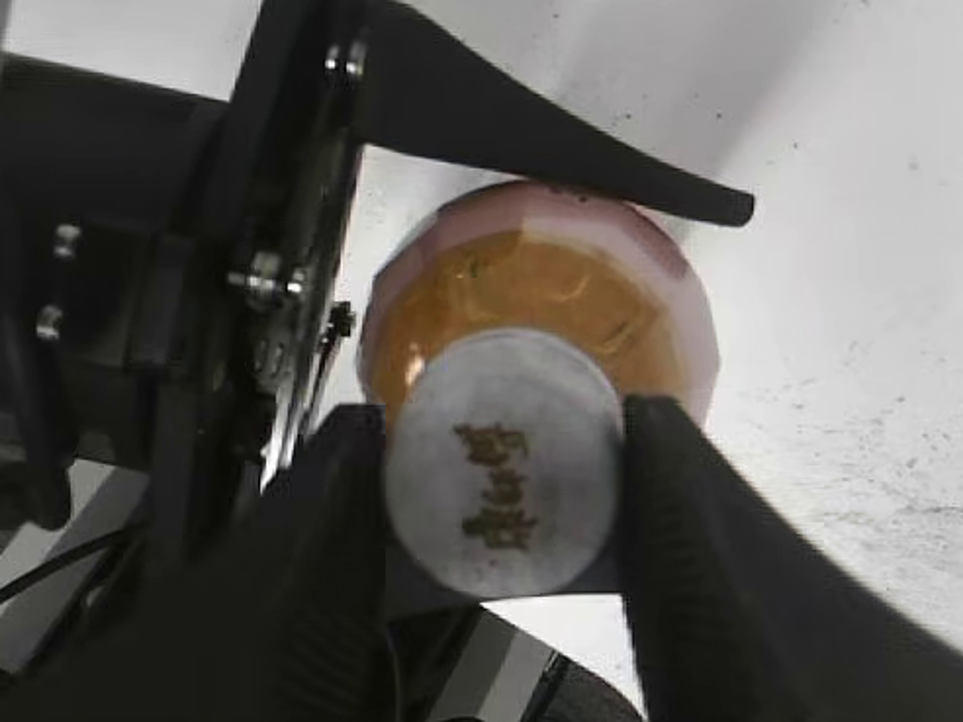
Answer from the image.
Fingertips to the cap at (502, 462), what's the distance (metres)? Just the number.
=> 0.012
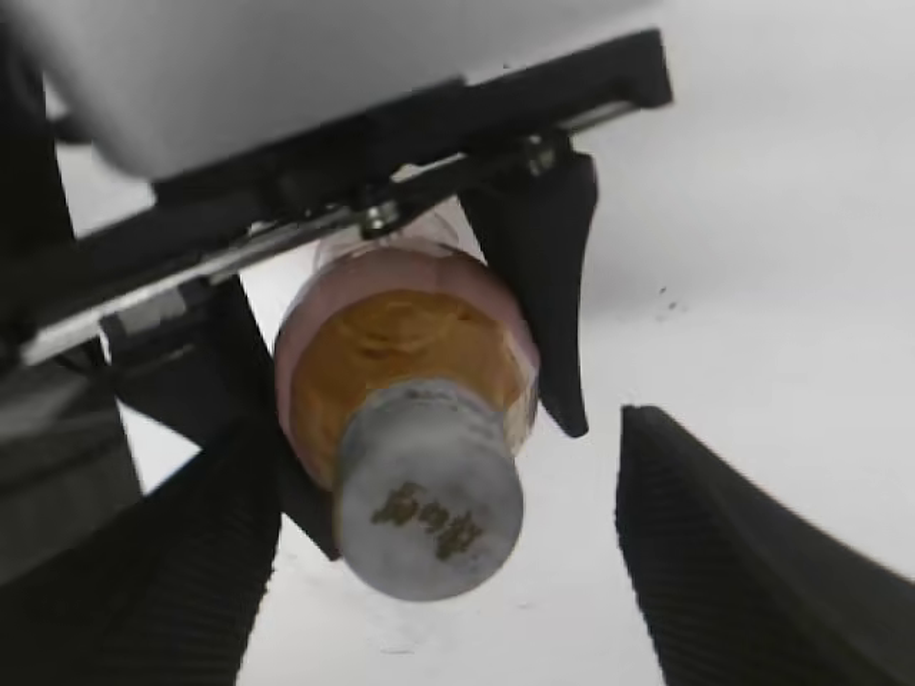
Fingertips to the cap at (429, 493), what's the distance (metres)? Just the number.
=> 0.032
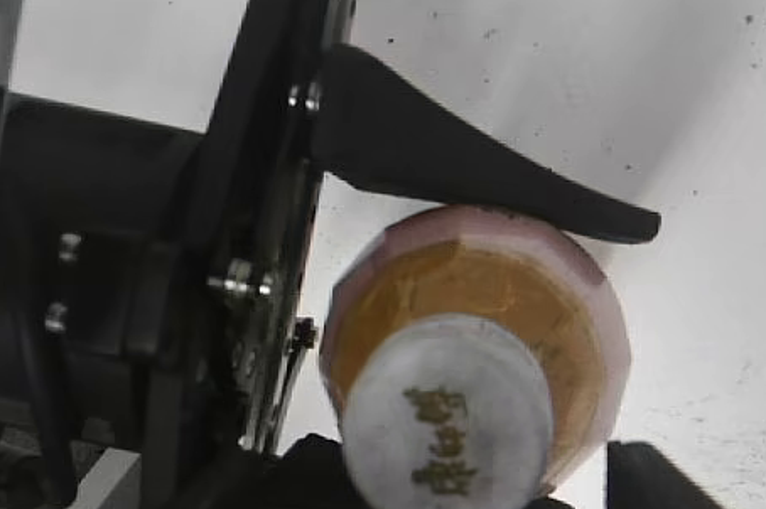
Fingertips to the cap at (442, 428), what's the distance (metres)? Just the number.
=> 0.017
